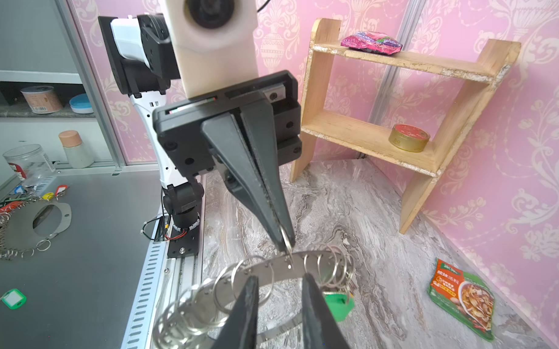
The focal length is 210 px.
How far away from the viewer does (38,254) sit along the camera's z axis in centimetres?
47.6

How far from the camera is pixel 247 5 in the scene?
0.267ft

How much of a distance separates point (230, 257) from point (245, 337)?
495mm

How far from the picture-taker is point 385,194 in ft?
2.548

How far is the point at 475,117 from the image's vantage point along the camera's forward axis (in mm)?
421

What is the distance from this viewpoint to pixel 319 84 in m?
0.652

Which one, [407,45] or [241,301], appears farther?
[407,45]

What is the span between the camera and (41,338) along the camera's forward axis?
369mm

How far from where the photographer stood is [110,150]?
0.704 m

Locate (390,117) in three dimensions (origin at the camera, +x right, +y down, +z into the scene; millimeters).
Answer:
(462, -223, 849)

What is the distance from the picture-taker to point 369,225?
0.648 meters

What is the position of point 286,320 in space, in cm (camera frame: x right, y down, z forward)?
(1.4, 28.0, 43.0)

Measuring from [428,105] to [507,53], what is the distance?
0.339 metres

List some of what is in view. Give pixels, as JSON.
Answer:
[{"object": "plate", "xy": [263, 273]}, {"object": "green key", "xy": [337, 301]}]

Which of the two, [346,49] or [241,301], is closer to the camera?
[241,301]

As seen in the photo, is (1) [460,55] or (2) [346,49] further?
(1) [460,55]

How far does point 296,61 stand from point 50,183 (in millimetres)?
880

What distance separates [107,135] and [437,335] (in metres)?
1.024
